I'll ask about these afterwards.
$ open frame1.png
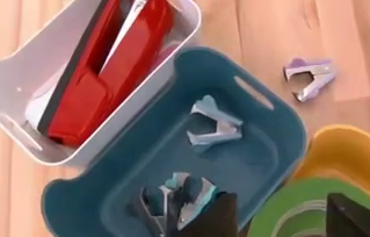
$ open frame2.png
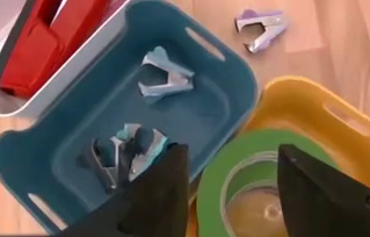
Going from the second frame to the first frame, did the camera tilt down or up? up
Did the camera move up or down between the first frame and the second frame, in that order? down
